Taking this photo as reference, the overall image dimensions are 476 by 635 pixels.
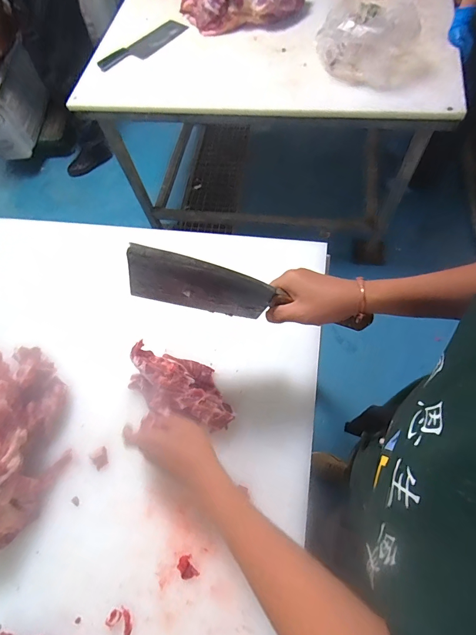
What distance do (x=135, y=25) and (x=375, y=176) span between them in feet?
3.497

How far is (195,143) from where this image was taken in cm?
171.0

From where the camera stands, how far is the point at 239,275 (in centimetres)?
44.5

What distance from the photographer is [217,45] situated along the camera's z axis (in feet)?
3.517

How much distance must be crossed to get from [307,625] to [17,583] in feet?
1.495

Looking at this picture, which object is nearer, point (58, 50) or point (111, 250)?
point (111, 250)

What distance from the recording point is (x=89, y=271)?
2.347ft

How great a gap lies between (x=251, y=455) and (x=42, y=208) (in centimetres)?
185.1

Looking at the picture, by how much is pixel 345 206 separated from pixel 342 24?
3.076ft

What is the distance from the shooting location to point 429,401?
0.863ft

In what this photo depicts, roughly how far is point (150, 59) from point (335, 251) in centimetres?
99.6

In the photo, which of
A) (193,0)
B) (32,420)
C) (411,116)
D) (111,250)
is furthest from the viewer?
(193,0)

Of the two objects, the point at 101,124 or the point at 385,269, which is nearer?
the point at 101,124

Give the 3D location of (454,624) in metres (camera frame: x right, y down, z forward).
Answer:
(0.113, 0.160, 0.177)

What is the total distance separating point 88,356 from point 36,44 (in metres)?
1.363

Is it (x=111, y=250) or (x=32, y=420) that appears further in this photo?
(x=111, y=250)

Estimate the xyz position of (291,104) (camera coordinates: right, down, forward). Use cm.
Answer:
(17.7, -69.9, 111.7)

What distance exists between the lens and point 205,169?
72.79 inches

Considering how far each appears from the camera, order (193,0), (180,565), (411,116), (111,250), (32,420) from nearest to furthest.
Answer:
(180,565) → (32,420) → (111,250) → (411,116) → (193,0)

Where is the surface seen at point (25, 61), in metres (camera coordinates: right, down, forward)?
(-0.833, -1.003, 1.333)

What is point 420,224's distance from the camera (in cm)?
157.4

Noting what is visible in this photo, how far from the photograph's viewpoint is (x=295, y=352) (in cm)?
60.8

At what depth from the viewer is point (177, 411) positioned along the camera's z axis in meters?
0.545
